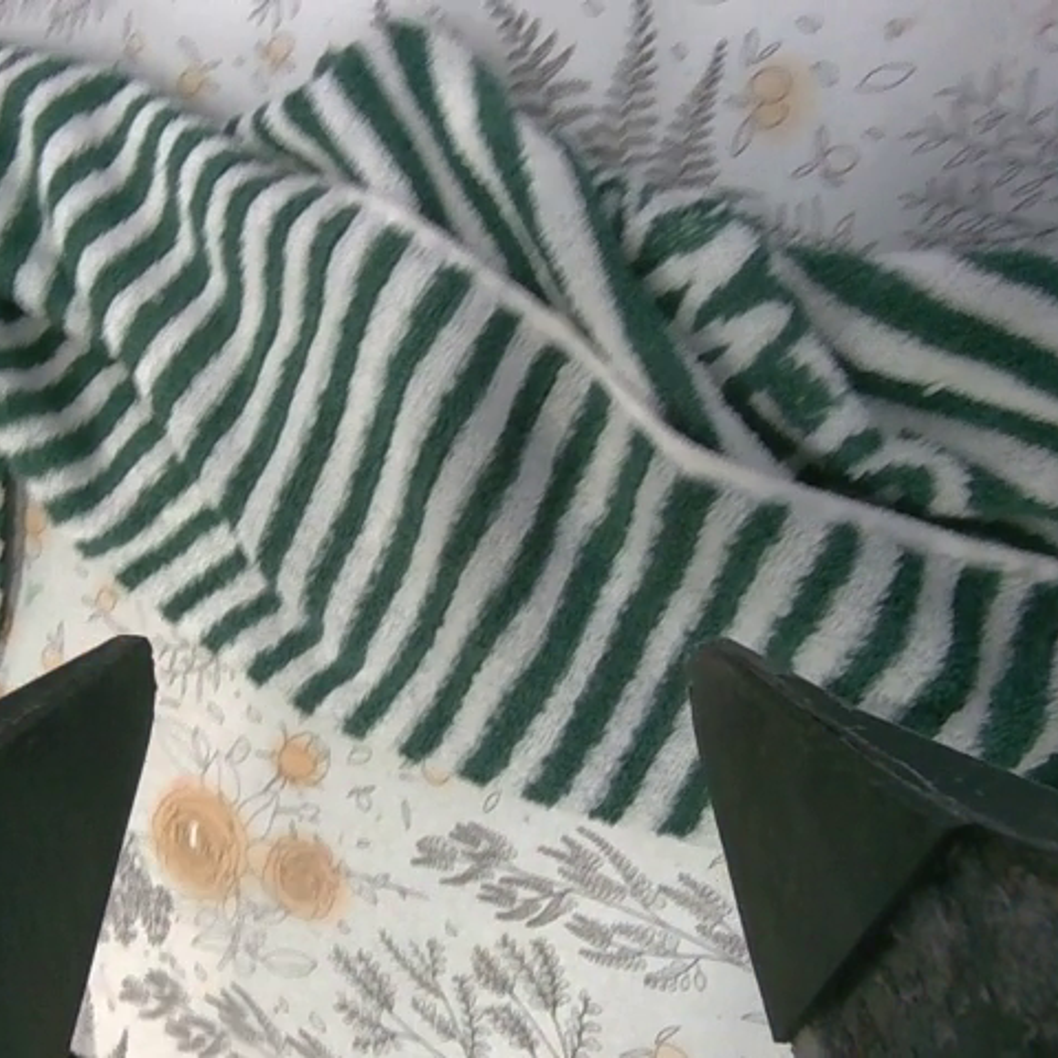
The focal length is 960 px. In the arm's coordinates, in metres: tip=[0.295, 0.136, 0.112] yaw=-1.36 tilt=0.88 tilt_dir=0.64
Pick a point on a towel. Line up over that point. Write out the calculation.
Towel: at (483, 435)
Where the gripper would land: (588, 581)
Gap right in the picture ≈ -0.023 m
Gap up in the picture ≈ 0.035 m
Picture right, in the arm's axes = (cos(yaw), sin(yaw)) = (cos(-1.36), sin(-1.36)) = (0.209, -0.978)
Picture up, in the arm's axes = (-sin(yaw), cos(yaw)) = (0.978, 0.209)
Move = gap right × picture right + gap up × picture up = -0.023 × (0.209, -0.978) + 0.035 × (0.978, 0.209) = (0.029, 0.030) m
Goal = tip + move = (0.295, 0.136) + (0.029, 0.030) = (0.324, 0.166) m
Distance to move = √(0.029² + 0.030²) = 0.042 m
Lined up to begin with (within 0.02 m)? 0.042 ≥ 0.02, so no
